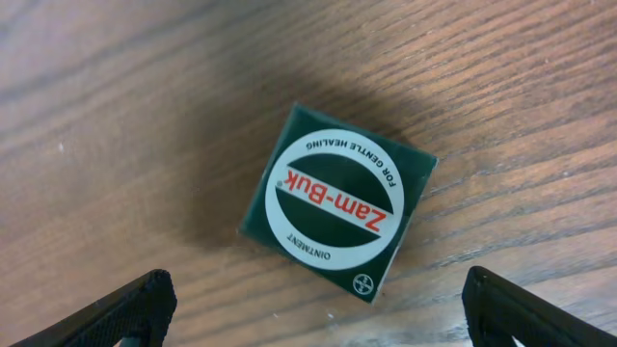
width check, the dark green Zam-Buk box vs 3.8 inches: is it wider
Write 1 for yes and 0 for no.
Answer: 0
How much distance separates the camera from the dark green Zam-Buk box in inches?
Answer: 4.9 inches
